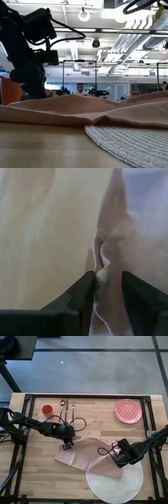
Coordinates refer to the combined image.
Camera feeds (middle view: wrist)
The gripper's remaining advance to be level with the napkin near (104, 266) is 7 mm.
